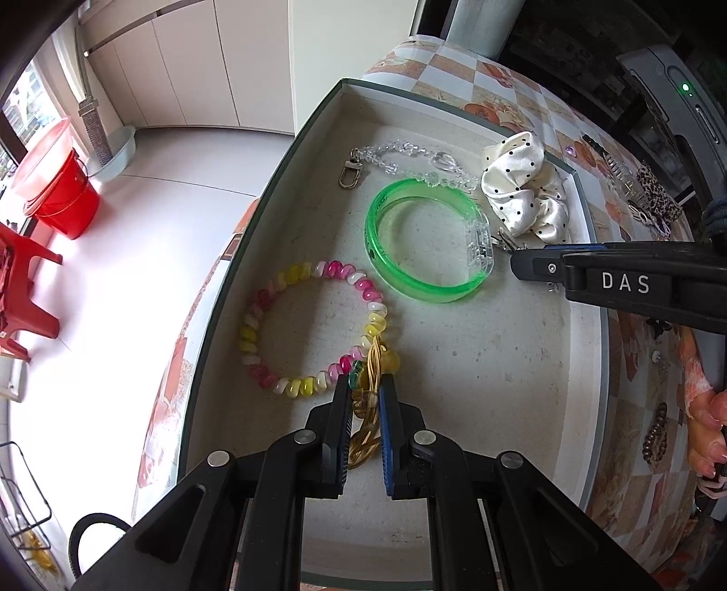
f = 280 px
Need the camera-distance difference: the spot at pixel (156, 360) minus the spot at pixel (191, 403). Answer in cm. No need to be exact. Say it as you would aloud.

fifty-five centimetres

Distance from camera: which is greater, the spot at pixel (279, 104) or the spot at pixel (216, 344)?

the spot at pixel (279, 104)

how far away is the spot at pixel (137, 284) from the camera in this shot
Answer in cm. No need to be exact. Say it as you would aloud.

sixty-nine centimetres

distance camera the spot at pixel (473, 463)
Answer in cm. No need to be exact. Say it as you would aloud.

seven centimetres

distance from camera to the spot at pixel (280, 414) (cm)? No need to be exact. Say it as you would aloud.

twelve centimetres

